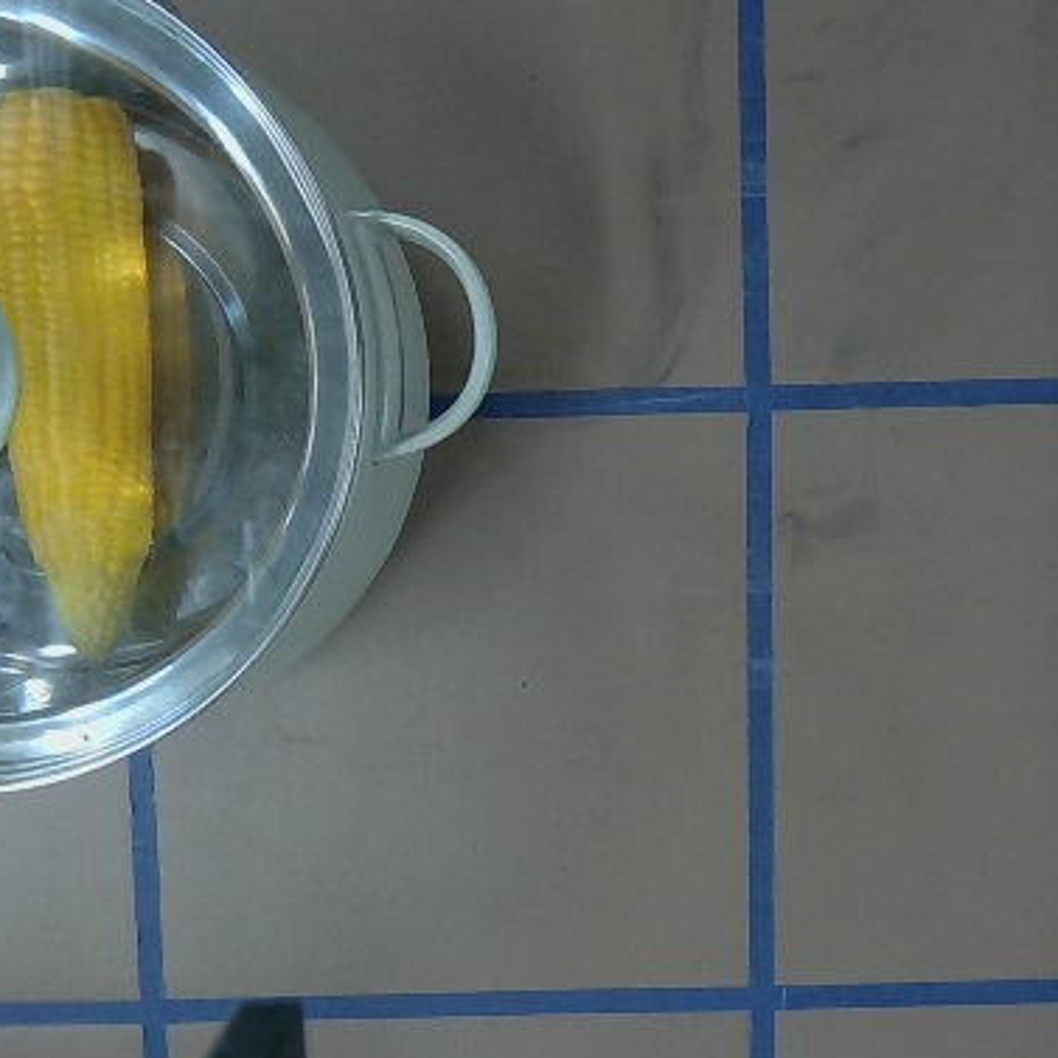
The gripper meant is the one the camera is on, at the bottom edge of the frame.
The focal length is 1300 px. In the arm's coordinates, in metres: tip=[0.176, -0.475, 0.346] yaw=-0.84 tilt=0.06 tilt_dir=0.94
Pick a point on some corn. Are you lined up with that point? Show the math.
Corn: pixel (63, 231)
Going straight down, the gripper lands at: (641, 655)
Gap right in the image ~ -0.166 m
Gap up in the image ~ 0.142 m
Image right, in the arm's axes = (cos(yaw), sin(yaw)) = (cos(-0.84), sin(-0.84)) = (0.667, -0.745)
Image up, in the arm's axes = (-sin(yaw), cos(yaw)) = (0.745, 0.667)
Move = gap right * image right + gap up * image up = -0.166 * (0.667, -0.745) + 0.142 * (0.745, 0.667) = (-0.005, 0.218) m
Target = tip + move = (0.176, -0.475) + (-0.005, 0.218) = (0.171, -0.257) m
Length of the move = sqrt((-0.005)**2 + 0.218**2) = 0.218 m
Lined up (within 0.02 m)? 0.218 >= 0.02, so no
